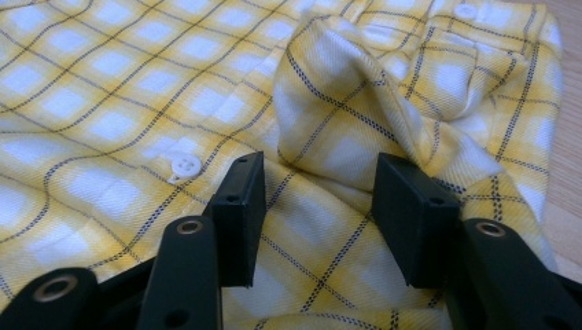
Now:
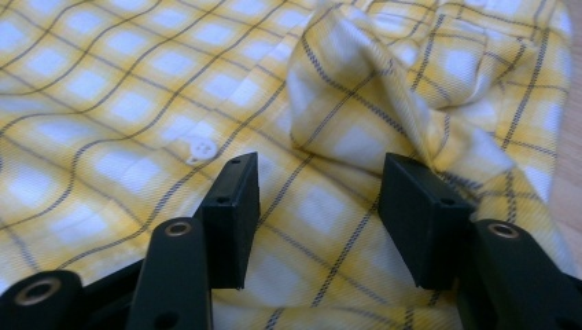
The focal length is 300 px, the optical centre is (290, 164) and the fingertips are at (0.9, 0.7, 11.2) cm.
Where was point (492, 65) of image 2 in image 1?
[483, 79]
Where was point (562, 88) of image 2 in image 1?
[552, 103]
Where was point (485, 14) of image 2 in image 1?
[475, 27]
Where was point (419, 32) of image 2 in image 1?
[409, 44]
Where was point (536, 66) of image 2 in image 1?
[527, 80]
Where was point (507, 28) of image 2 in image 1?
[497, 41]
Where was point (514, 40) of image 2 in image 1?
[504, 54]
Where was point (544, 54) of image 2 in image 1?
[534, 68]
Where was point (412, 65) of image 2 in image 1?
[403, 79]
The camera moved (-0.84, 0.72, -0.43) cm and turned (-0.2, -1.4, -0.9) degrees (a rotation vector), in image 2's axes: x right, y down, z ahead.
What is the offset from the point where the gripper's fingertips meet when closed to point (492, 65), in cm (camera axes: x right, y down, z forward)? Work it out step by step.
Match in image 1: (483, 79)
Lens distortion: small
Corrected for the turn = (483, 79) rotated by (0.2, 1.4, 0.9) degrees = (495, 80)
Shift in y = 80 − 65 = 15 px
Pixels from centre = 80 − 164 = -84 px
Depth = (focal length × move down − pixels from centre × move ahead) / shift = (300 × 0.72 − (-84) × (-0.43)) / 15 = (216 − 36.12) / 15 = 179.88 / 15 = 12.0 cm
Right of the camera = (x − centre x) × depth / focal length = (492 − 290) × 12.0 / 300 = 8.1 cm
Down from the camera = (y − centre y) × depth / focal length = (65 − 164) × 12.0 / 300 = -4.0 cm
Offset = (right, down, depth) − fingertips = (8.1, -4.0, 12.0) − (0.9, 0.7, 11.2) = (7.2, -4.7, 0.8) cm
Would closing now pinch that exact spot? no
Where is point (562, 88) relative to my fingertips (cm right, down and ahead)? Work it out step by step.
Match in image 1: (552, 103)
Lens distortion: small
Corrected for the turn = (552, 103) rotated by (0.2, 1.4, 0.9) degrees = (566, 105)
Shift in y = 105 − 88 = 17 px
Pixels from centre = 105 − 164 = -59 px
Depth = (focal length × move down − pixels from centre × move ahead) / shift = (300 × 0.72 − (-59) × (-0.43)) / 17 = (216 − 25.37) / 17 = 190.63 / 17 = 11.2 cm
Right of the camera ≈ 10.3 cm
Down from the camera ≈ -2.9 cm
Offset = (right, down, depth) − fingertips = (10.3, -2.9, 11.2) − (0.9, 0.7, 11.2) = (9.4, -3.6, 0.0) cm
Would closing now pinch that exact spot? no
